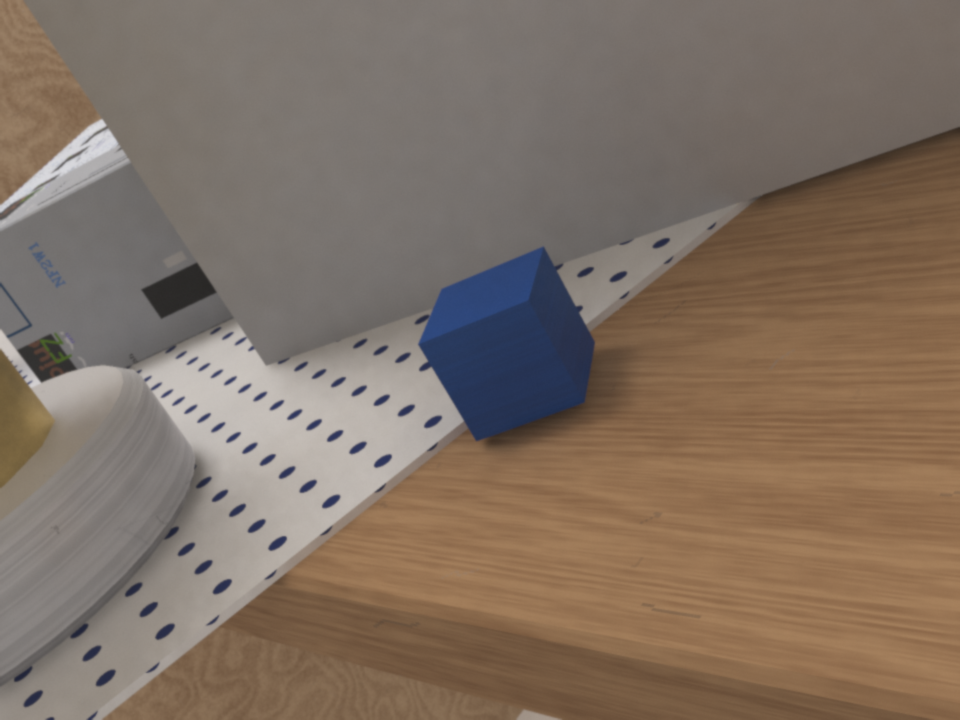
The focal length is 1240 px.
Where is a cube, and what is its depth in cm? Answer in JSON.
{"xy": [509, 345], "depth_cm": 28.1}
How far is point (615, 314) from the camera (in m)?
0.32
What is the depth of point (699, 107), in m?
0.33
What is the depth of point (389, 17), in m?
0.34
